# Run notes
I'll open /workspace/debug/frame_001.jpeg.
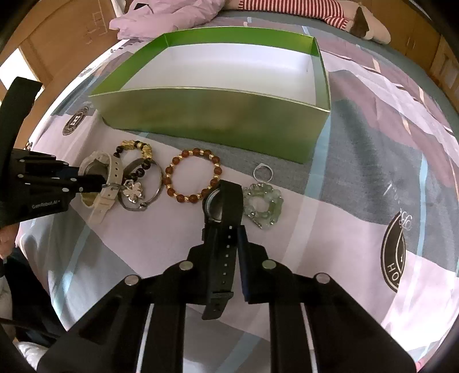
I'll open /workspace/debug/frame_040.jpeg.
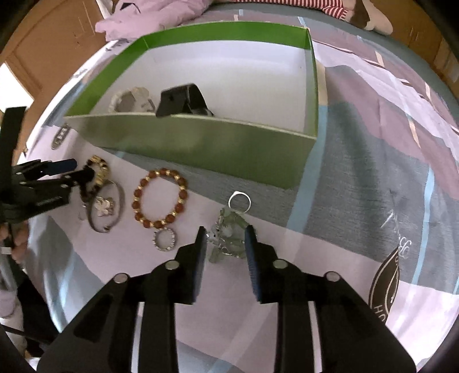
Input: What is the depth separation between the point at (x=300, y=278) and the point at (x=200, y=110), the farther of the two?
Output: 11.8 cm
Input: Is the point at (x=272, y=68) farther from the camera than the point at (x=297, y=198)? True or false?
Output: true
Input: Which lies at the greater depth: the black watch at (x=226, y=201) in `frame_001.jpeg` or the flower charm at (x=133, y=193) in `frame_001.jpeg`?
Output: the flower charm
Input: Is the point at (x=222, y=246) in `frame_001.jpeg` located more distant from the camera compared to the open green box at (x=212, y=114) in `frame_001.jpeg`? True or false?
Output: false
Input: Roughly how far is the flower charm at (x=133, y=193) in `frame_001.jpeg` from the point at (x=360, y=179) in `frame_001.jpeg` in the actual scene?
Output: 24.0 cm
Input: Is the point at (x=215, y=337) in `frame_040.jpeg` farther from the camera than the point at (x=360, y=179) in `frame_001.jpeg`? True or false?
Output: false
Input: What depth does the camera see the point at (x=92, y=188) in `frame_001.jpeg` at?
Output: 13.6 cm
